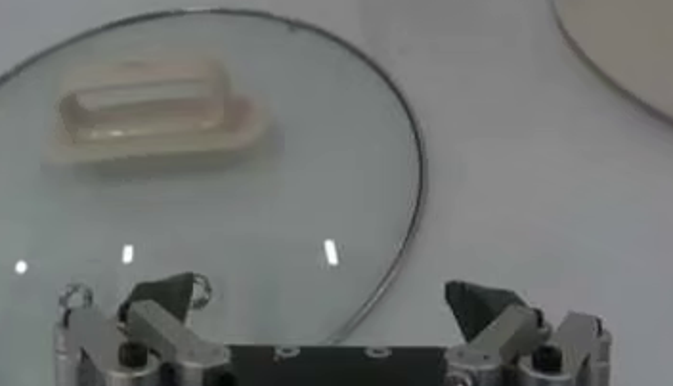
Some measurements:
- farther one between the surface at <270, 71> and the surface at <65, 12>: the surface at <65, 12>
- distance between the surface at <425, 193> and the surface at <320, 148>: 6 centimeters
- how much farther the surface at <528, 37> is than the surface at <425, 193>: 8 centimeters
- camera-to-surface at <320, 148> distance: 35 centimeters
- 3D dist the surface at <270, 71> to the surface at <528, 37>: 17 centimeters
- lens-to-surface at <629, 171> distance: 34 centimeters
- the surface at <67, 107> camera range: 30 centimeters
